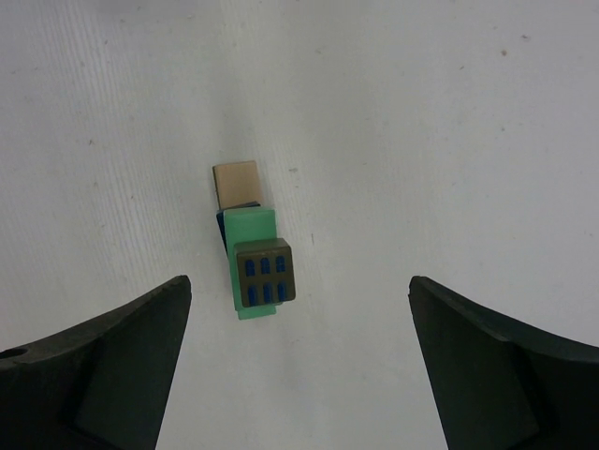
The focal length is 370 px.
the tan bar seen at (237, 181) z distance from camera (m): 0.264
range to the green block seen at (253, 225) (m): 0.214
pixel (323, 341) distance from viewpoint (m): 0.341
the tan bar seen at (237, 181) distance from the green block seen at (253, 225) (m): 0.063
nearer to lens (pixel (489, 163) / pixel (491, 338)): pixel (491, 338)
depth reading for pixel (497, 259) (m): 0.367
